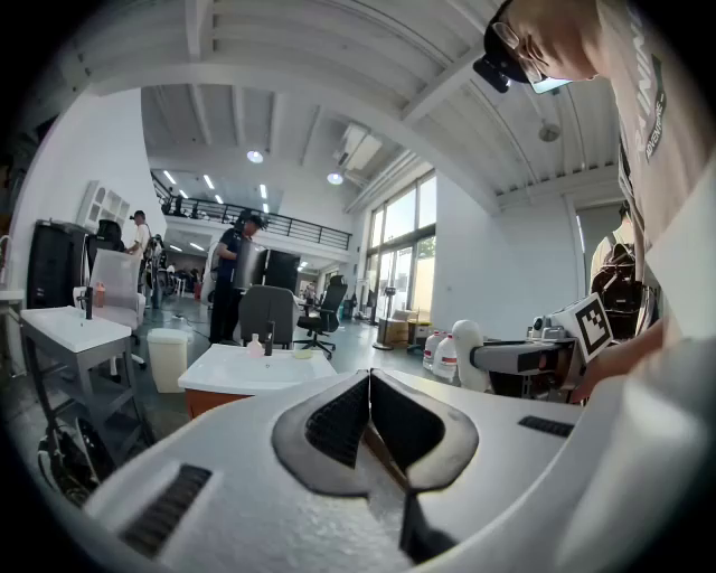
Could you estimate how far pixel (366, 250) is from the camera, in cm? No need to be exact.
roughly 607 cm
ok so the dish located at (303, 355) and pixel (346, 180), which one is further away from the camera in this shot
pixel (346, 180)
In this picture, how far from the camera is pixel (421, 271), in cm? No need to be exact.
roughly 385 cm
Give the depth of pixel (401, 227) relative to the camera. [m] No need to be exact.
roughly 4.72 m
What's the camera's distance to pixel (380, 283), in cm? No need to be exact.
roughly 519 cm
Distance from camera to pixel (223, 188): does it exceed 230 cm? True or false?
true
